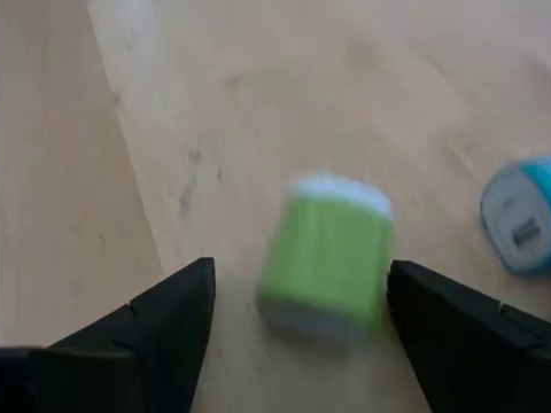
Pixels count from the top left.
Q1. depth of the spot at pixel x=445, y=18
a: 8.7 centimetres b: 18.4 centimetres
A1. b

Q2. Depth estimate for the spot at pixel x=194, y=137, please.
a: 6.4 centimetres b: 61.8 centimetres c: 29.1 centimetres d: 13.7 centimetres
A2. d

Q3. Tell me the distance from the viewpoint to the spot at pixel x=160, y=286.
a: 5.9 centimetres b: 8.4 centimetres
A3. b

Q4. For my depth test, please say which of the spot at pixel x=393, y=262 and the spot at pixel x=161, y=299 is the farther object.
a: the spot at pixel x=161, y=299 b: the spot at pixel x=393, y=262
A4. b

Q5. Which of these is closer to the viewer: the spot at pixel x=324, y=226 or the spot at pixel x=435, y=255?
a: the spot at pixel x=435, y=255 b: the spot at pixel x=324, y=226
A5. b

